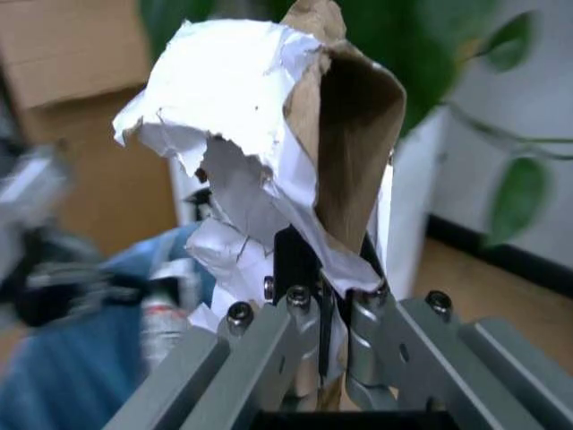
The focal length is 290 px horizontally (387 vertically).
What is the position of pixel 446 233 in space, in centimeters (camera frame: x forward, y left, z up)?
(87.9, -50.4, -3.9)

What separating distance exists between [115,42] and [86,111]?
0.509 ft

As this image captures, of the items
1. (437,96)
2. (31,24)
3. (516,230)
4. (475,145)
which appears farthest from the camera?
(475,145)

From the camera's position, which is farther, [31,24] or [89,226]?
[89,226]

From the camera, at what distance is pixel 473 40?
0.774 feet

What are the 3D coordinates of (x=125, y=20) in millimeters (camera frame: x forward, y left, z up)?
(739, 409, 382)

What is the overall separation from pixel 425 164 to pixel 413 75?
0.240 meters

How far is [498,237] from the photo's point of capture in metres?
0.335

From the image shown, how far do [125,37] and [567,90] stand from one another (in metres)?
1.050

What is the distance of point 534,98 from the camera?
663mm

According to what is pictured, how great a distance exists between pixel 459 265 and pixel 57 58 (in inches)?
43.31

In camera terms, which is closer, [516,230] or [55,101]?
[516,230]

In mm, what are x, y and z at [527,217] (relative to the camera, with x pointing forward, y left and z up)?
(326, -283, -1)

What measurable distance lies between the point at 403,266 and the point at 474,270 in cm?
38.0

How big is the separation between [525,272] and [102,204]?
1.192 metres

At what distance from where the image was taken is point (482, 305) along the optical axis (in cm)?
70.6

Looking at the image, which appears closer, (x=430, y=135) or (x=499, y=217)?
(x=499, y=217)

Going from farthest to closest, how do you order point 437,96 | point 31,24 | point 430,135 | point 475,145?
point 475,145 > point 31,24 > point 430,135 > point 437,96

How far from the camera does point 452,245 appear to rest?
86.9cm

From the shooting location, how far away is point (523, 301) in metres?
0.705

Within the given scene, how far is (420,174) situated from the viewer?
19.04 inches

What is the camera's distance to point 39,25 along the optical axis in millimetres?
636

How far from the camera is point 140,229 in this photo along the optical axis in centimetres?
92.5
